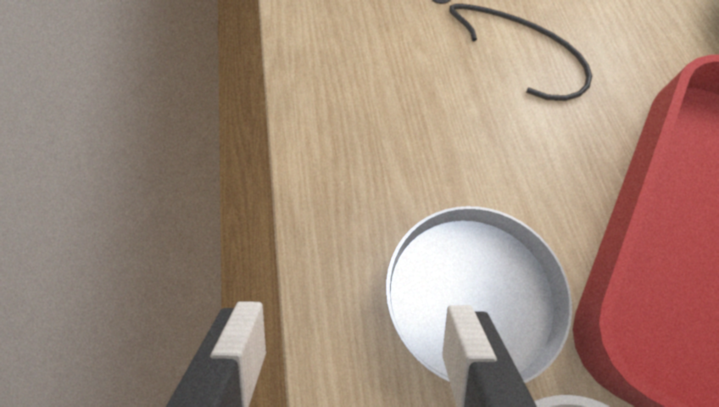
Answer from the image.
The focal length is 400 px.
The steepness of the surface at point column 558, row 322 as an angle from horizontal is 82°.
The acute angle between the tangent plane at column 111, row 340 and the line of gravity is 0°.
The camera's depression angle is 66°.
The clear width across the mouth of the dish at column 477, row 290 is 10.9 cm.
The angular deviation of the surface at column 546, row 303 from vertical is 90°.
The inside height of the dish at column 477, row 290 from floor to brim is 1.8 cm.
